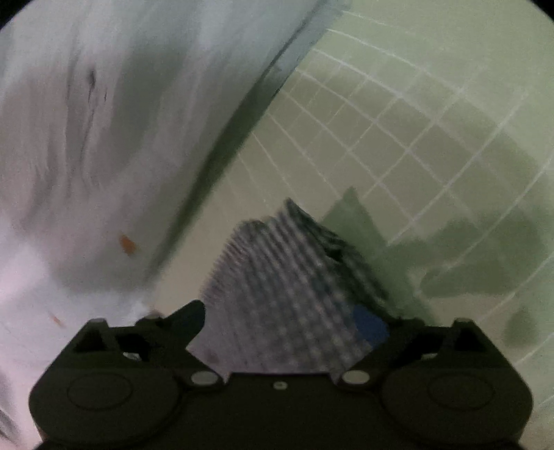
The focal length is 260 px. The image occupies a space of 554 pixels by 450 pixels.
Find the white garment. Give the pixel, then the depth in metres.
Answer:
[86, 155], 0.263 metres

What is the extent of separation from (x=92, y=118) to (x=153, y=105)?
0.275 ft

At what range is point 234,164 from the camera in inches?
14.57

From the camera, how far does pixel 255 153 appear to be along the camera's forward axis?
0.336m

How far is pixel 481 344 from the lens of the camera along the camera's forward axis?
62 mm

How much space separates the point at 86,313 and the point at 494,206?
791 mm

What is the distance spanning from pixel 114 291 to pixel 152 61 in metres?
0.495

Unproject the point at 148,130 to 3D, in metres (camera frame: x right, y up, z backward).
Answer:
(-0.175, 0.145, -0.287)

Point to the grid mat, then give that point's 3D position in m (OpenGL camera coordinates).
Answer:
(415, 138), at (0.112, 0.086, -0.184)

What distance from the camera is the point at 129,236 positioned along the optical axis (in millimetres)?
403

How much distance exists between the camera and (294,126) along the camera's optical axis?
11.46 inches

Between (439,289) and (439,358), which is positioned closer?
(439,358)

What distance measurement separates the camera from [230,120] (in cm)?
33.8

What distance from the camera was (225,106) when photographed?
0.317 meters

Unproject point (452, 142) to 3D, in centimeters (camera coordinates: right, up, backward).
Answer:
(13.5, 7.8, -16.1)

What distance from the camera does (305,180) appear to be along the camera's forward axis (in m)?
0.267

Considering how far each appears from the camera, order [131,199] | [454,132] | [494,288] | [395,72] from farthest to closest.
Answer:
[131,199] > [395,72] > [454,132] > [494,288]

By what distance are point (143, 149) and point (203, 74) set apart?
12.8 centimetres

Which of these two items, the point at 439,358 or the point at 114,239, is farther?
the point at 114,239
